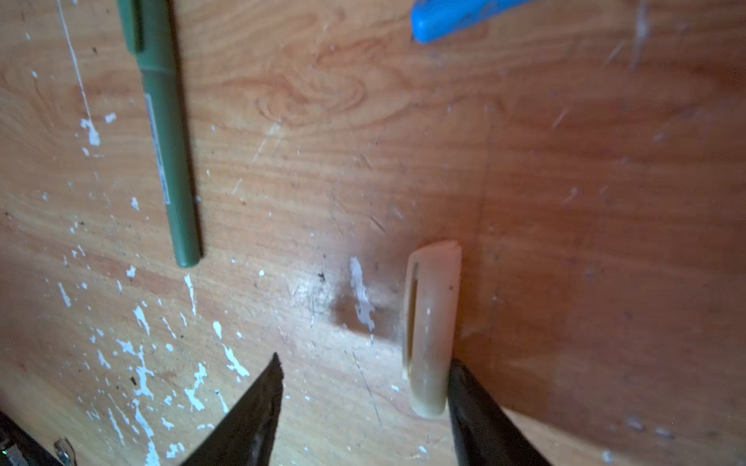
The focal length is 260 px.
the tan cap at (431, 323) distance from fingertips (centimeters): 3
